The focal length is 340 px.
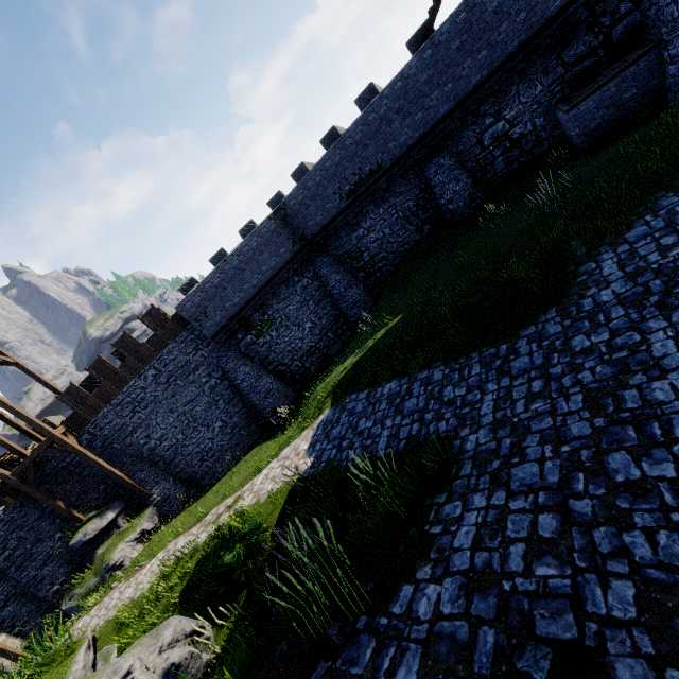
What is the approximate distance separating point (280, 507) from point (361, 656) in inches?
245

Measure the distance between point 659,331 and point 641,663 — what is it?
4472 millimetres

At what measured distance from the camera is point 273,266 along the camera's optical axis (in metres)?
20.3

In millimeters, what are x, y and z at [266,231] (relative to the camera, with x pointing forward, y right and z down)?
(19922, -4265, -6319)

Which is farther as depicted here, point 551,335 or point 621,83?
point 621,83

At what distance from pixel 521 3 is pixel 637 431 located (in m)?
15.7

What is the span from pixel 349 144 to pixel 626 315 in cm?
1482

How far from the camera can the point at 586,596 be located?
3172mm

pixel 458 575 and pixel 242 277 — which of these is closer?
pixel 458 575

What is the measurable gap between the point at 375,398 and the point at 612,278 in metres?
6.23

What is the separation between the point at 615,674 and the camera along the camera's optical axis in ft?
8.71

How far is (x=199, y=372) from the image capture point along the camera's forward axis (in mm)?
20500

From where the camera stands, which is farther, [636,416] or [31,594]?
[31,594]

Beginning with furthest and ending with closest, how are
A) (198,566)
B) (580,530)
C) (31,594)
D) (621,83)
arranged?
(31,594) → (621,83) → (198,566) → (580,530)

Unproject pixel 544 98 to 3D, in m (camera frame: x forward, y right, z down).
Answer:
(14.00, 8.47, -9.95)

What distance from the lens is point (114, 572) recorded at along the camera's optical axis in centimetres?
1720

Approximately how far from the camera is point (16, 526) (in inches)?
705

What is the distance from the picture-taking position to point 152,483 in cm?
1969

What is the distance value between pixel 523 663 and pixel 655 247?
747cm

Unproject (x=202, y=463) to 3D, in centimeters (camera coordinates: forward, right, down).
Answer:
(2131, -862, 776)

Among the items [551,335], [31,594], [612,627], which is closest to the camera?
[612,627]

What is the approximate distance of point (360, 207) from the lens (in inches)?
744

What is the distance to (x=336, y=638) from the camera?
3848 millimetres
